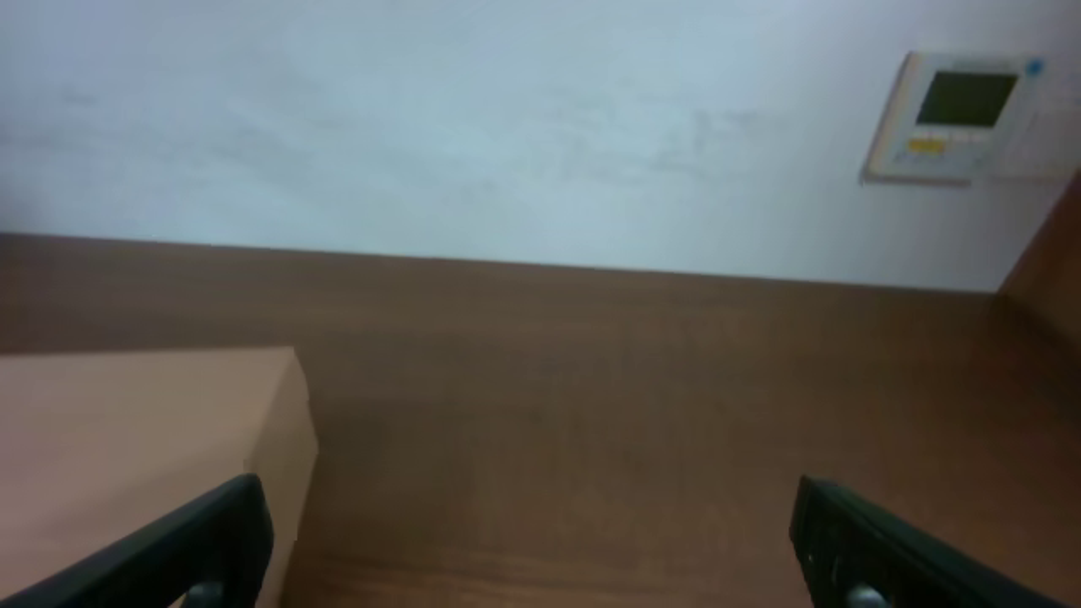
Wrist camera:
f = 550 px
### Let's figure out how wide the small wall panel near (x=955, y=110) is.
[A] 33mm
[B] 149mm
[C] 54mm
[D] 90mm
[B]

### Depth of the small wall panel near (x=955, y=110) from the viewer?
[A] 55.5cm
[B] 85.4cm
[A]

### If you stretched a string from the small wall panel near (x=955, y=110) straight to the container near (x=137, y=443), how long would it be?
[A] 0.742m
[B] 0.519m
[A]

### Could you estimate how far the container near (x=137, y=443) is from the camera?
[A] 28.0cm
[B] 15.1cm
[A]

